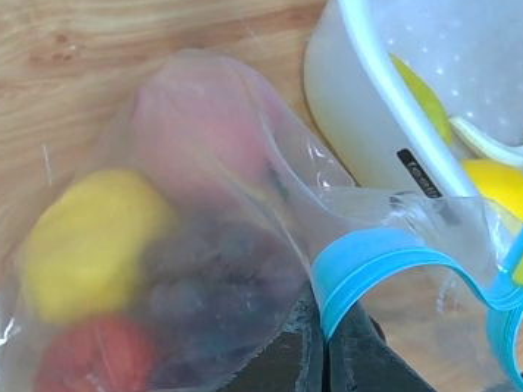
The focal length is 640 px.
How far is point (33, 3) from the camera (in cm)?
35.1
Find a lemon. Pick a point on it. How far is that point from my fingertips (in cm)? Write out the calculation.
Where the fingertips would meet: pixel (327, 298), depth ≈ 14.9 cm
Lemon: pixel (112, 216), depth ≈ 30.0 cm
Ahead = object depth - fingertip depth = 30.0 - 14.9 = 15.1 cm
Right of the fingertips ≈ -10.3 cm
Down from the fingertips ≈ -2.1 cm
Total distance = √(ahead² + right² + down²) = √(15.1² + (-10.3)² + (-2.1)²) = 18.4 cm
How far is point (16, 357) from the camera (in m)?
0.32
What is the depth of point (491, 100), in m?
0.44
